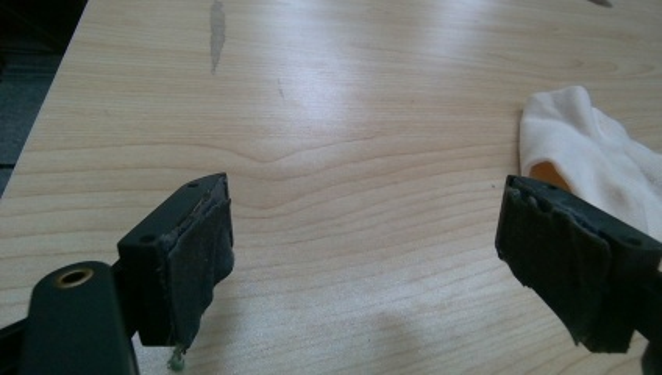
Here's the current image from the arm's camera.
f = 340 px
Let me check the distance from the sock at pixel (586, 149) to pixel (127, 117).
About 22.2cm
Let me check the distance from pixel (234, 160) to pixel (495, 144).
About 14.3cm
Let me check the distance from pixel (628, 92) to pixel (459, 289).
About 27.0cm
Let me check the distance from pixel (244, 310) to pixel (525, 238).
About 8.5cm
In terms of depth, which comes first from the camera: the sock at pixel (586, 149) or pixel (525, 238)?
Pixel (525, 238)
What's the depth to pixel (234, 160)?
About 14.7cm
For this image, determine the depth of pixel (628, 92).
About 27.5cm
